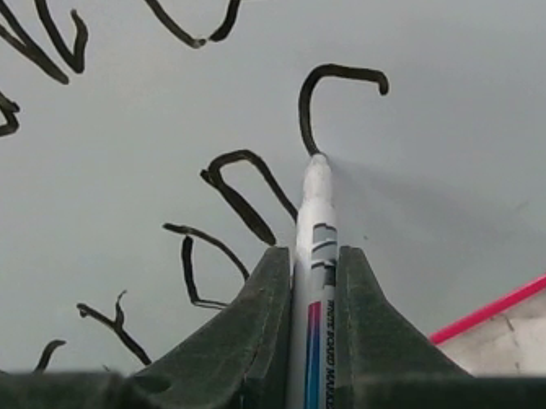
For this image, is the white marker at (315, 211) less than 30 cm away from the camera? Yes or no?
Yes.
Which is farther from the spot the photo was taken from, the spot at pixel (411, 147) or the spot at pixel (96, 316)? Reply in plain English.
Looks like the spot at pixel (96, 316).
If I'm looking through this camera, how far away is the spot at pixel (8, 338)? Use cm. Reply in plain English.
23.1 cm or so.
Which of the fresh hooked stroke at (343, 75) or the spot at pixel (5, 253) is the shorter distance from the camera? Reply in plain English.
The fresh hooked stroke at (343, 75).
am i right that the spot at pixel (354, 276) is further from camera than the spot at pixel (108, 243)
Yes or no?
No.
What distance separates the fresh hooked stroke at (343, 75) from the white marker at (315, 211)? Use cm. Reply in plain English.
My estimate is 4.1 cm.
In this image, is the spot at pixel (391, 52) over 10 cm away from the camera? Yes or no?
Yes.
